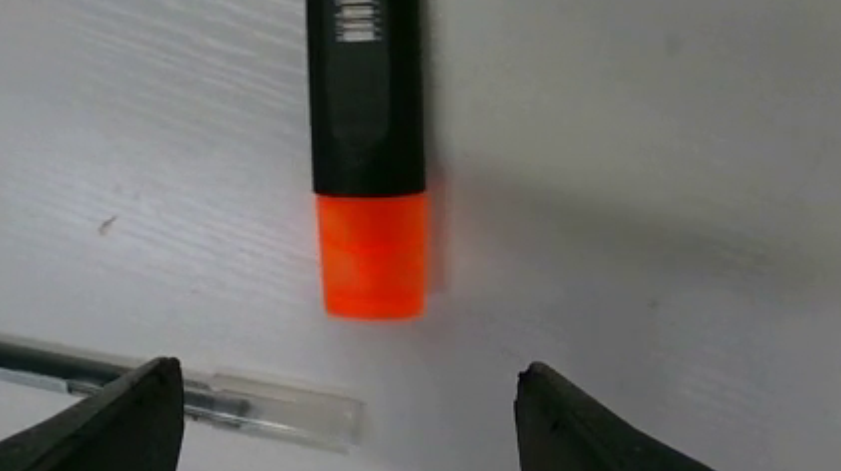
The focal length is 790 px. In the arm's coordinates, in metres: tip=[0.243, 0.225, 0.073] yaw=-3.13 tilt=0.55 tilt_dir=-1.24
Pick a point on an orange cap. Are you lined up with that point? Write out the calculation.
Orange cap: pixel (370, 236)
Going straight down, the gripper lands at: (389, 295)
Error right in the picture ≈ -0.004 m
Error up in the picture ≈ 0.016 m
Picture right, in the arm's axes = (cos(yaw), sin(yaw)) = (cos(-3.13), sin(-3.13)) = (-1.000, -0.012)
Picture up, in the arm's axes = (-sin(yaw), cos(yaw)) = (0.012, -1.000)
Move = error right × picture right + error up × picture up = -0.004 × (-1.000, -0.012) + 0.016 × (0.012, -1.000) = (0.004, -0.016) m
Target = tip + move = (0.243, 0.225) + (0.004, -0.016) = (0.247, 0.209) m
Length of the move = √(0.004² + (-0.016)²) = 0.016 m
Lined up (within 0.02 m)? 0.016 < 0.02, so yes
